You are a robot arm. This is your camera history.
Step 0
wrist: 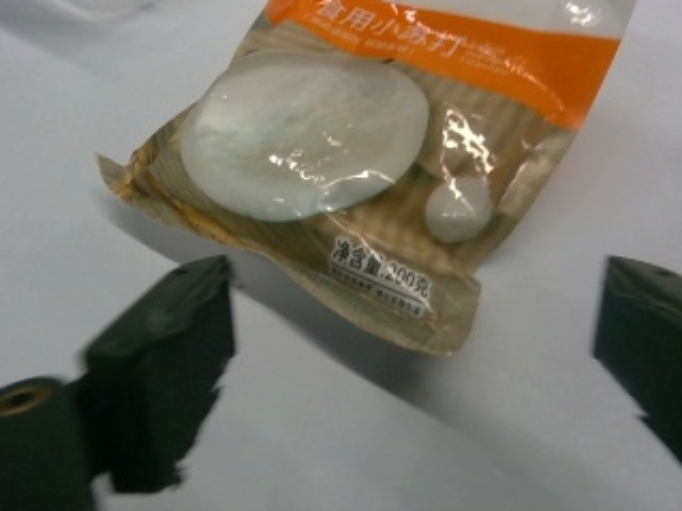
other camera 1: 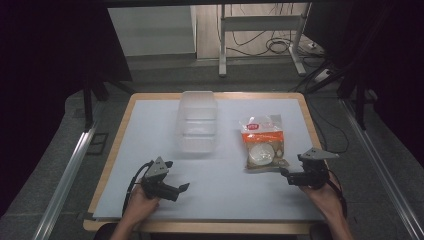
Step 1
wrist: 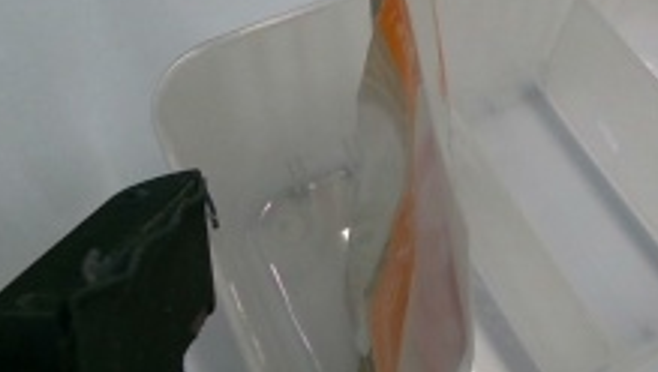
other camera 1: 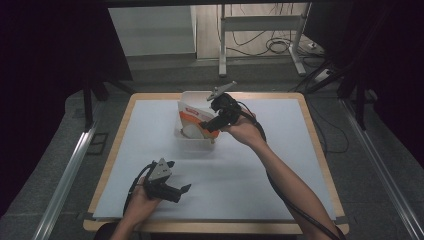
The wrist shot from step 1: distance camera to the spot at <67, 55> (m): 0.33
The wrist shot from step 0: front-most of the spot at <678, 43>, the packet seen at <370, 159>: packet seen at <370, 159>
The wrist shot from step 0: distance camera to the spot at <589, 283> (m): 0.16
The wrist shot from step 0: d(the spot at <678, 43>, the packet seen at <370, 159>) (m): 0.21
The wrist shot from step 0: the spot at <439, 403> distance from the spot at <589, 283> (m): 0.07
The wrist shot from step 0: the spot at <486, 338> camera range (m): 0.15
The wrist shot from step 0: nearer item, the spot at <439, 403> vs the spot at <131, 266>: spot at <439, 403>
